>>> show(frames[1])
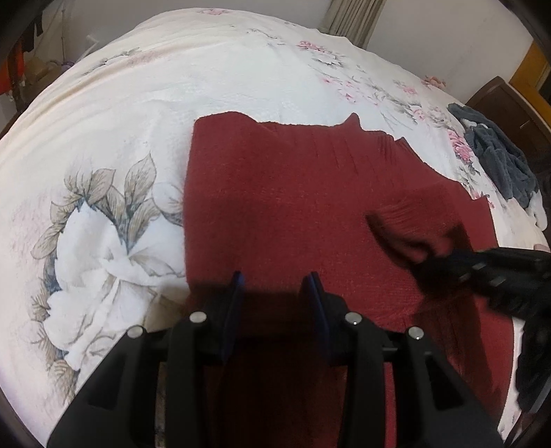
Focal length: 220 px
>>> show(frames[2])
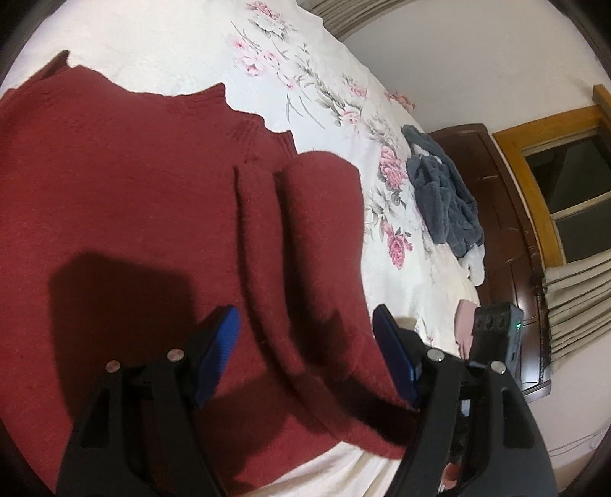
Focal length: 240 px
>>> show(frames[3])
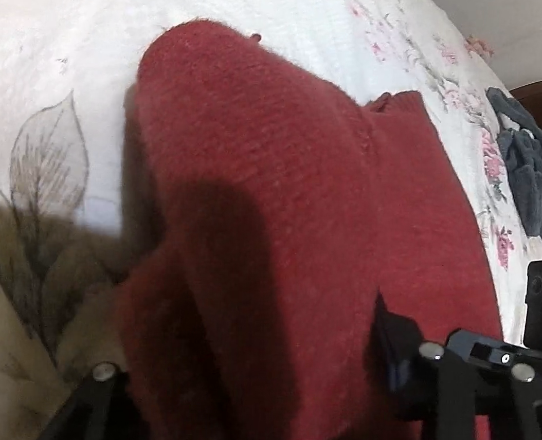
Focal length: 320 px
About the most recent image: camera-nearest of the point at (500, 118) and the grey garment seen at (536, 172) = The grey garment seen at (536, 172)
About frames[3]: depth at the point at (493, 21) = 1.220m
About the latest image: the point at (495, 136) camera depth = 0.750m
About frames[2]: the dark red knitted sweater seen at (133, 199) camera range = 0.115m
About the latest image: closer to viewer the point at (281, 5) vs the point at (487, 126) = The point at (281, 5)
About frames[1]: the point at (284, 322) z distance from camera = 0.111m
